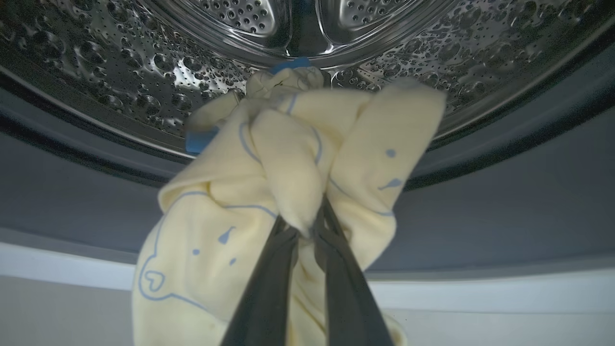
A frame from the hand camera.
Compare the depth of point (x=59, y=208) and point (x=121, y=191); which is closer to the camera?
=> Point (x=59, y=208).
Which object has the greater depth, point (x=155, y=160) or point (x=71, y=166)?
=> Point (x=155, y=160).
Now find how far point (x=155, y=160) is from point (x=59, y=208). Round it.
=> 6 cm.
